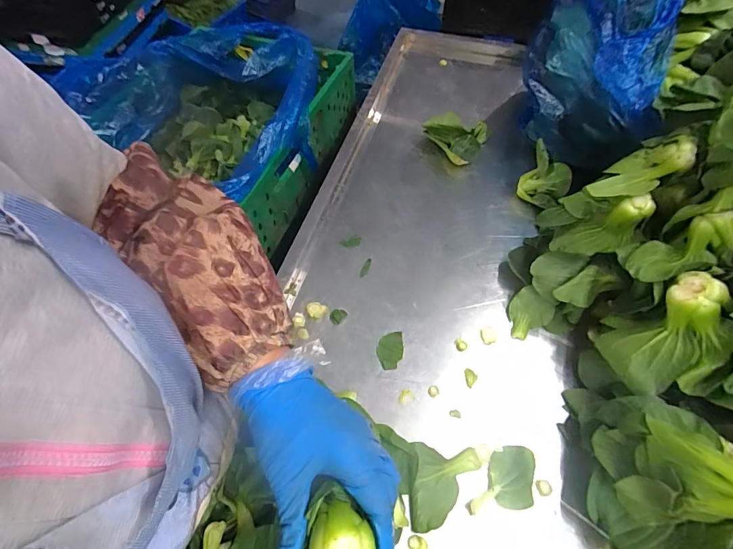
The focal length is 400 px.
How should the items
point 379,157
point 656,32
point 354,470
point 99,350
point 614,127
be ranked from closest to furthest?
point 99,350 → point 354,470 → point 656,32 → point 614,127 → point 379,157

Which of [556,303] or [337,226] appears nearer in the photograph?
[556,303]

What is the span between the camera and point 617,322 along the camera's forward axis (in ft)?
1.366

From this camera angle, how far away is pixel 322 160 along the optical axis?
0.879 metres

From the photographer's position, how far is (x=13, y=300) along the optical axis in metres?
0.161

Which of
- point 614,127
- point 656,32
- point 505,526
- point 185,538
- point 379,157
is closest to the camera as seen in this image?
point 185,538

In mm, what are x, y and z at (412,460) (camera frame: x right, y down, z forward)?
(46, 185, 401)

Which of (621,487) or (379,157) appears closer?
(621,487)

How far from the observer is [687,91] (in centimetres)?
42.4

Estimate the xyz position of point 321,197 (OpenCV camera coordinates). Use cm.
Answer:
(-6.5, -11.0, 57.8)

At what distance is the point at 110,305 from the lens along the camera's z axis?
193 mm

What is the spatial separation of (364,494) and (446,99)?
2.267 feet

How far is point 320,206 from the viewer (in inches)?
22.60

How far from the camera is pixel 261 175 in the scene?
2.217 feet

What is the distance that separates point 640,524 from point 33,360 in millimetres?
435

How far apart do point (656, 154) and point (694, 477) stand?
0.296m

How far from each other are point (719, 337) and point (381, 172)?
0.457 meters

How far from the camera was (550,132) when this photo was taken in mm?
594

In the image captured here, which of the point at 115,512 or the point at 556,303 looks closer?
the point at 115,512

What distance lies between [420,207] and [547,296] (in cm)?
21.9

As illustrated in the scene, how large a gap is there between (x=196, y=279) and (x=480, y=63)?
0.780 metres

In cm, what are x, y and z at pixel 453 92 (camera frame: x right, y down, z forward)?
(16.0, -33.5, 74.2)

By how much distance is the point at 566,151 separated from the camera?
2.007 feet
